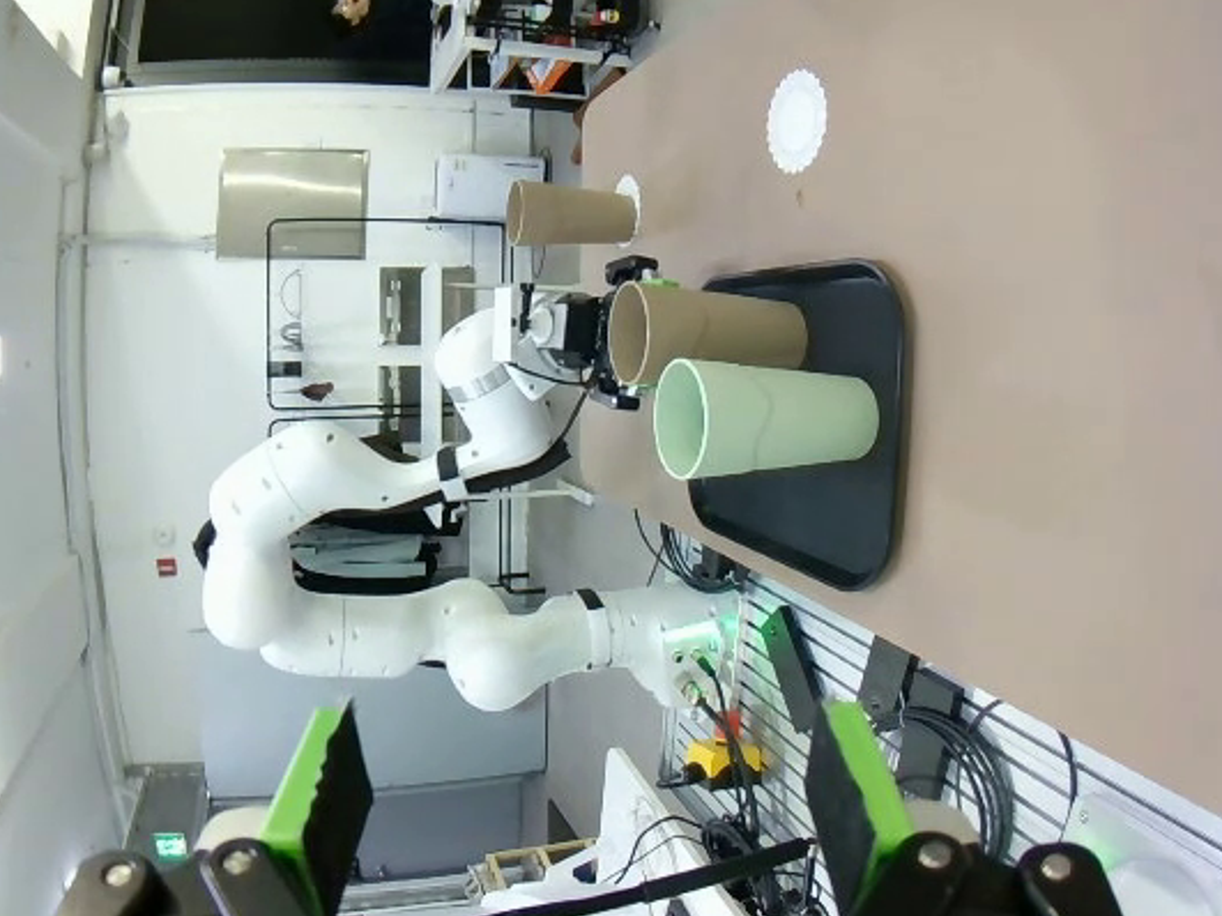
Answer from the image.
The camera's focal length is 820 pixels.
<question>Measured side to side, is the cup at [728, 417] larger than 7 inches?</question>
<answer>No.</answer>
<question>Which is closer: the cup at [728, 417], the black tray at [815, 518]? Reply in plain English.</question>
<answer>For the cup at [728, 417] versus the black tray at [815, 518], closer to the camera is the cup.</answer>
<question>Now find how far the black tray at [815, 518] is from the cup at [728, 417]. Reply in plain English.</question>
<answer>The direct distance between the cup at [728, 417] and the black tray at [815, 518] works out to 197 millimetres.</answer>
